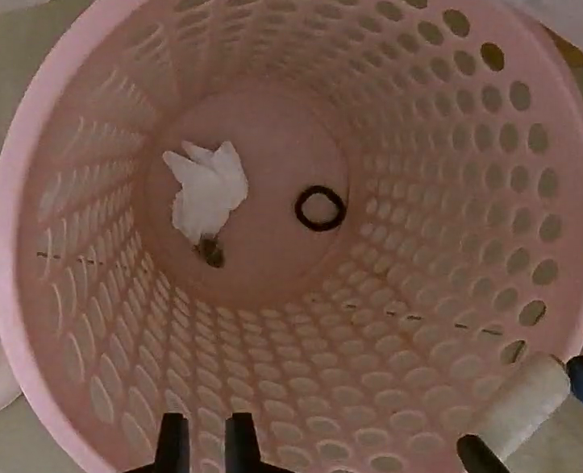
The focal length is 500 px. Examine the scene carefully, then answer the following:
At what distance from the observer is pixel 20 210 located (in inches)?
5.13

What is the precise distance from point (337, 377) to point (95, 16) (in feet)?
0.763

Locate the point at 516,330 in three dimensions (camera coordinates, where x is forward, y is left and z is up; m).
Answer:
(0.228, -0.115, -0.043)

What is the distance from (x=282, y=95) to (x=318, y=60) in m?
0.069

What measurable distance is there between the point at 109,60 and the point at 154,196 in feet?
0.670

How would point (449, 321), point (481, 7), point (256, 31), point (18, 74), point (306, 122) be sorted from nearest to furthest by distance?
point (481, 7), point (256, 31), point (449, 321), point (18, 74), point (306, 122)

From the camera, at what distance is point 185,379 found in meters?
0.249

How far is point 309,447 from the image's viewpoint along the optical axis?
9.17 inches

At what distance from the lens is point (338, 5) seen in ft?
0.640

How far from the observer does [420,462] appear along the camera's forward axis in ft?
0.699

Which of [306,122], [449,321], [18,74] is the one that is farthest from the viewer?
[306,122]

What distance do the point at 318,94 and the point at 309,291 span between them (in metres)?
0.146

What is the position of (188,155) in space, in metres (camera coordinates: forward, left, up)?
(0.339, 0.071, 0.057)

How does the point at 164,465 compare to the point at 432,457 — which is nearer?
the point at 164,465

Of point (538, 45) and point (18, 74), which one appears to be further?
point (18, 74)

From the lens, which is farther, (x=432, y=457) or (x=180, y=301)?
(x=180, y=301)

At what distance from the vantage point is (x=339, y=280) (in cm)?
36.7

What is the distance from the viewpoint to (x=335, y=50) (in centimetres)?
26.1

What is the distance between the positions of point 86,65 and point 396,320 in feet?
0.774

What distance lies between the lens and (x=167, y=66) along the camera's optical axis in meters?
0.214

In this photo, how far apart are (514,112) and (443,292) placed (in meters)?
0.118

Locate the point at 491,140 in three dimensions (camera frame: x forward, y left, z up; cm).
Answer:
(23.2, -10.1, 5.0)

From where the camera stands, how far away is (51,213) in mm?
157
